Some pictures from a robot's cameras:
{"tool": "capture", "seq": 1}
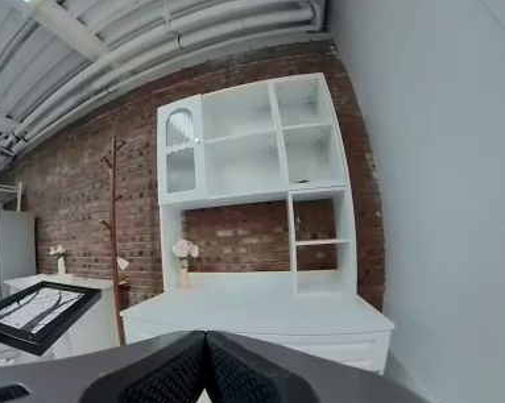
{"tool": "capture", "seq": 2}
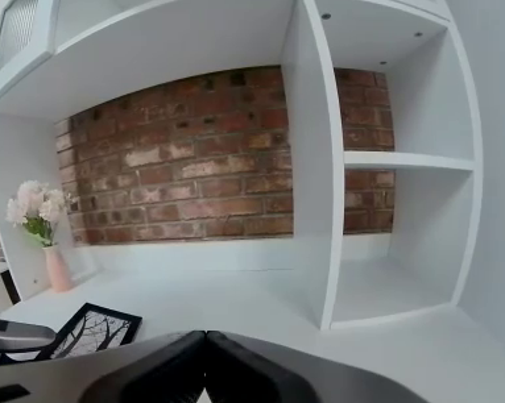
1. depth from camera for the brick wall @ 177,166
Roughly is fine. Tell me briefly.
The brick wall @ 177,166 sits 549 mm from the camera.
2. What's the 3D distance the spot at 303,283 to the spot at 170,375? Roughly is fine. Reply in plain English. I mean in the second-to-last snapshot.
Straight-line distance, the spot at 303,283 to the spot at 170,375: 1127 mm.
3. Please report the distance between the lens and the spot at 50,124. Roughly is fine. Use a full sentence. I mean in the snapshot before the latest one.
Relative to the camera, the spot at 50,124 sits at a depth of 1663 mm.
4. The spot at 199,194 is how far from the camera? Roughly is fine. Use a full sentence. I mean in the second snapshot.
The distance from the camera to the spot at 199,194 is 559 mm.
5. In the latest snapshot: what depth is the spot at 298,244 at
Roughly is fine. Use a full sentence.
The distance from the camera to the spot at 298,244 is 447 mm.
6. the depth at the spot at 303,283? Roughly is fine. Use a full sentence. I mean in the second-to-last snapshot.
Judging by eye, the spot at 303,283 is 1066 mm from the camera.
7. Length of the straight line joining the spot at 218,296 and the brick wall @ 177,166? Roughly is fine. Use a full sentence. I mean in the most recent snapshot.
As the crow flies, the spot at 218,296 to the brick wall @ 177,166 is 378 mm.
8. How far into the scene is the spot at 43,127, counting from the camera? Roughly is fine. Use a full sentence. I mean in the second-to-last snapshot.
Relative to the camera, the spot at 43,127 sits at a depth of 1634 mm.
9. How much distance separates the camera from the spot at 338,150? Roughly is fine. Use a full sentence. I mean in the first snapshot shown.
The z-distance from the camera to the spot at 338,150 is 1017 mm.
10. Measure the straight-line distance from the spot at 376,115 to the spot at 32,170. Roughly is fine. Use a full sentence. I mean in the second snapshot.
Between the spot at 376,115 and the spot at 32,170, the distance is 997 mm.
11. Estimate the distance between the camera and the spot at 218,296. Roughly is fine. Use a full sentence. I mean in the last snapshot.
The spot at 218,296 appears at a camera distance of 372 mm.
